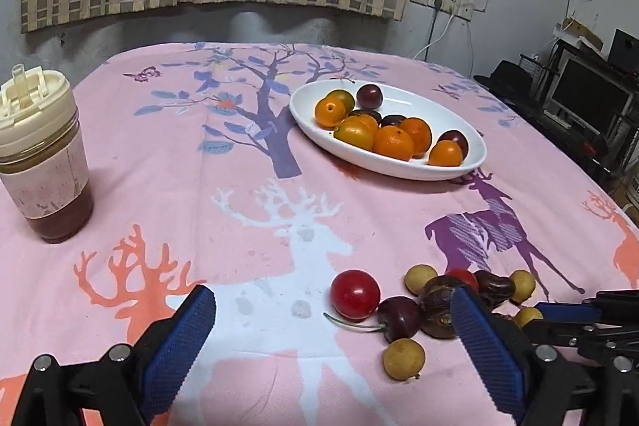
### Determine the physical width of the red tomato at (354, 290). Use centimeters.
3.1 cm

### Along the viewing direction, how far away is the red tomato at (354, 290) in centimeters?
17.7 cm

### how far between the yellow-green fruit at (405, 356) and the red tomato at (354, 290)
Use centimeters.
4.9 cm

